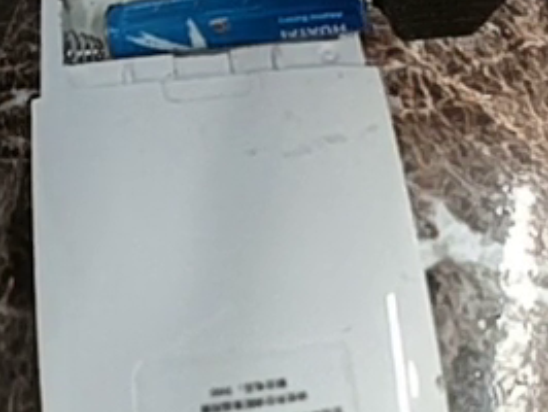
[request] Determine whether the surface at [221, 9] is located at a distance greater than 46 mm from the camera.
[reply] yes
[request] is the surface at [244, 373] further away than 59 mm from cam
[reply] yes
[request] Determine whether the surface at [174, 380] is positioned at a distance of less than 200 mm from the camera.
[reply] yes
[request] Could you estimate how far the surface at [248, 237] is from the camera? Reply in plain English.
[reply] About 96 mm.
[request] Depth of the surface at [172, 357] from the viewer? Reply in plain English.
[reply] Approximately 90 mm.
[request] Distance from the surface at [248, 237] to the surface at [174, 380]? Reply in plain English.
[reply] I'd say 22 mm.
